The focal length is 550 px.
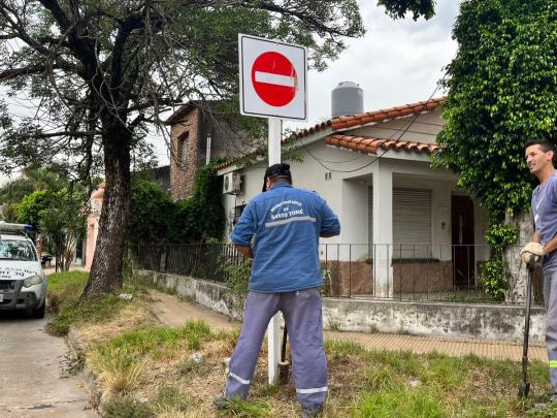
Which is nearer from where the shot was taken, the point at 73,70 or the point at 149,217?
the point at 73,70

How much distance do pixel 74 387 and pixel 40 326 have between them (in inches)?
181

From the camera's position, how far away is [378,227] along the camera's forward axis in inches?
356

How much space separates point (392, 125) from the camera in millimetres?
10830

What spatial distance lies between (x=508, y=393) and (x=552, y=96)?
4410 millimetres

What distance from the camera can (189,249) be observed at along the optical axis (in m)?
12.3

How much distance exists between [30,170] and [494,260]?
363 inches

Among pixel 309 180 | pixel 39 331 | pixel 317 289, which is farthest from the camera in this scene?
pixel 309 180

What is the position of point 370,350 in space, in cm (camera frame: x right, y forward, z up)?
(93, 553, -142)

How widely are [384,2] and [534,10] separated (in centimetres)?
206

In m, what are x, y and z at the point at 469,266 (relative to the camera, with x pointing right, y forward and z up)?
(3.12, 8.88, -0.94)

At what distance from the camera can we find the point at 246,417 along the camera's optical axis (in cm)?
368

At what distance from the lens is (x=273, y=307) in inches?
148

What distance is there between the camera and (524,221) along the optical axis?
753 centimetres

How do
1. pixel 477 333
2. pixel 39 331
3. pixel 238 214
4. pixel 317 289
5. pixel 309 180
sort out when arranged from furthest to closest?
pixel 238 214
pixel 309 180
pixel 39 331
pixel 477 333
pixel 317 289

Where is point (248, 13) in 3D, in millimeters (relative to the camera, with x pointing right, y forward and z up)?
(-463, 8519, 2988)

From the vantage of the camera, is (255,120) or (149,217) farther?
(149,217)

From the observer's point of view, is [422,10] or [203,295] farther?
[203,295]

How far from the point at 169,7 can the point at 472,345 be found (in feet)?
20.9

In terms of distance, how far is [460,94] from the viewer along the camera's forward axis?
7.82m

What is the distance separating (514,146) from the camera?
7183mm

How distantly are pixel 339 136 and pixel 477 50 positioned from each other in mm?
2892

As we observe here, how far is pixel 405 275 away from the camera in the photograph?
1014cm
